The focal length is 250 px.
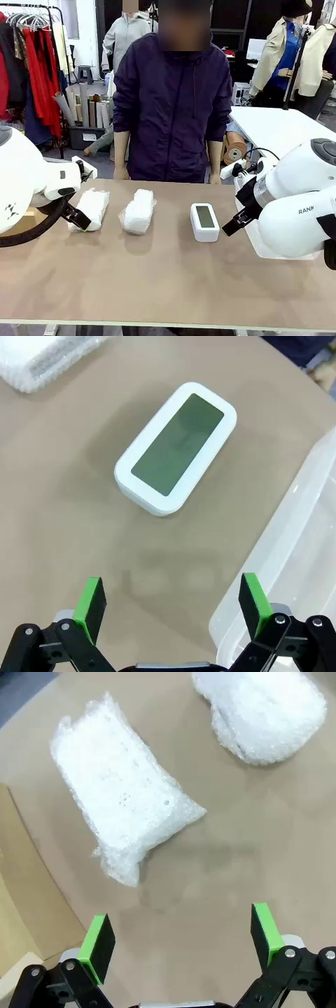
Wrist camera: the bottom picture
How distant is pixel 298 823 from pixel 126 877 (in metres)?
0.17

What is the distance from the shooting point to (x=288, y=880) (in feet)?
0.75

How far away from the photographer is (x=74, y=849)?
0.899 feet

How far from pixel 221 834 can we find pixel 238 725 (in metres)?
0.10

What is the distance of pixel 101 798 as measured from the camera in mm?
214

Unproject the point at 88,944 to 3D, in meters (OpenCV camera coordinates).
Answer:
(-0.037, 0.048, 0.107)

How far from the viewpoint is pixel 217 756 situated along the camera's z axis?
10.04 inches

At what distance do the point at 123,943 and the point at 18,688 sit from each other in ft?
7.62

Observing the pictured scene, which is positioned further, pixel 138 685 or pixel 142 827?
pixel 138 685

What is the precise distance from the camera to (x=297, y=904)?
8.77 inches

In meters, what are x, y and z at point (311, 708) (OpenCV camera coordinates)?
(0.114, -0.106, 0.161)

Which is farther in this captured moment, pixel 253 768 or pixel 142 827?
pixel 253 768

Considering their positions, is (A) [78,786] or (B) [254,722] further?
(A) [78,786]

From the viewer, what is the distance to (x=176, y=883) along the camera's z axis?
248mm

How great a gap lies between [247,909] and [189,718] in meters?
0.21

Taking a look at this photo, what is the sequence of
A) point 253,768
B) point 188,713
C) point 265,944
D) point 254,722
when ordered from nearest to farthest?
point 265,944
point 254,722
point 253,768
point 188,713

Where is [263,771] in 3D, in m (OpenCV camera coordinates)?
(0.098, -0.072, 0.244)

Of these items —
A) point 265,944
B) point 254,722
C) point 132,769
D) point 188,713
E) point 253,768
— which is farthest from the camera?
point 188,713

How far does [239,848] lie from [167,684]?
21.8 cm

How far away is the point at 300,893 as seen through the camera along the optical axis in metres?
0.22

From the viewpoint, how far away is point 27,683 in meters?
1.61

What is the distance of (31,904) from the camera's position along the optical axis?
211 mm

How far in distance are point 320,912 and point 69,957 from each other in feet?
0.76
